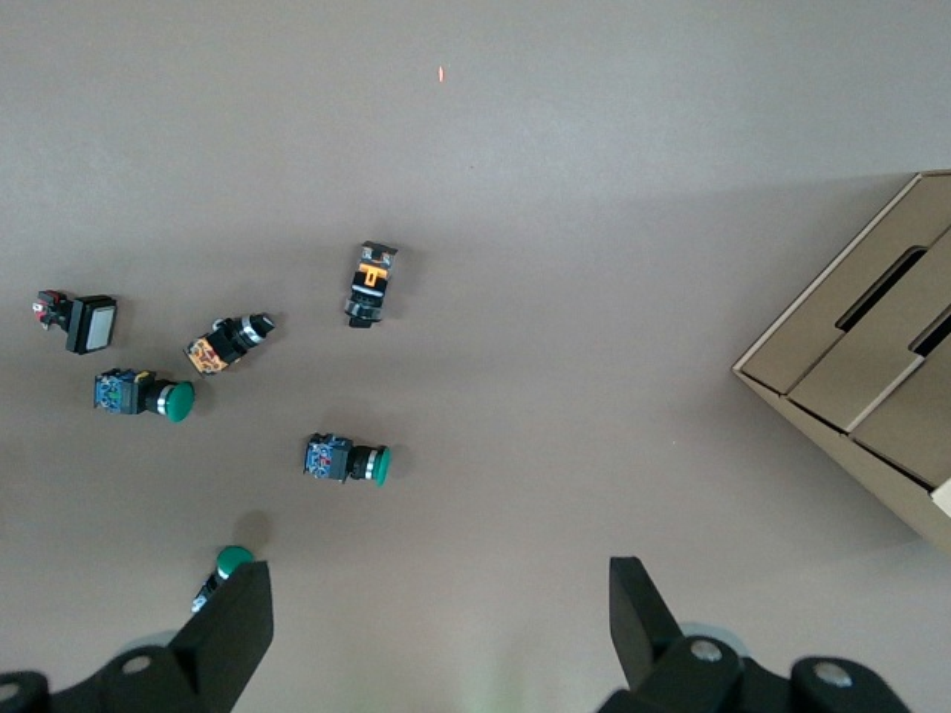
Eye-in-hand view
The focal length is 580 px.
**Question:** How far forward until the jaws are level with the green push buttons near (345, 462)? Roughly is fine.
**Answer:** ~378 millimetres

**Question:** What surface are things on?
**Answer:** A plain, smooth gray surface.

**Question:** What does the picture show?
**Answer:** Several small electrical switch-like parts, some with green caps, lie on a plain gray surface near a brown box-like object, with black gripper fingers at the bottom.

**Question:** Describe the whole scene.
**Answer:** Six small, mostly black components are scattered across the left half of a gray surface, and three of them have round green caps. A tan box-like object with dark slots sits at the right edge. Two black gripper fingers reach in from the bottom, the left one partly covering one of the components.

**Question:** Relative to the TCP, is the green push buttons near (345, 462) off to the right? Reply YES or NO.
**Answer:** NO

